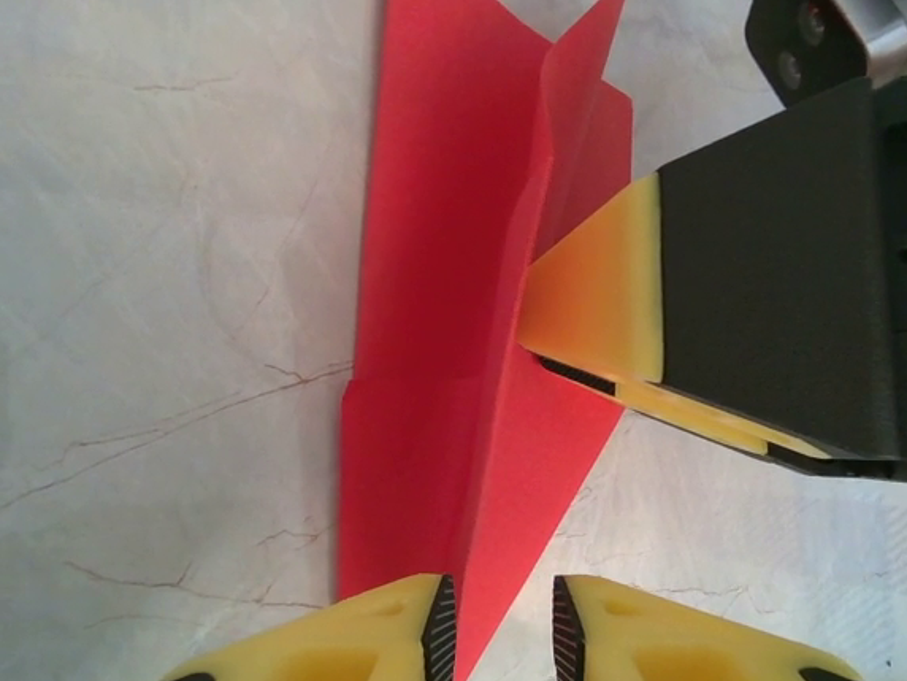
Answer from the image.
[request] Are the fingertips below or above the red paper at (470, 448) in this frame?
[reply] Below.
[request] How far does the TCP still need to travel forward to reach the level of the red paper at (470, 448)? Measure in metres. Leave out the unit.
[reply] 0.052
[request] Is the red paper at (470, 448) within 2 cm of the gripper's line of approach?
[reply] Yes.
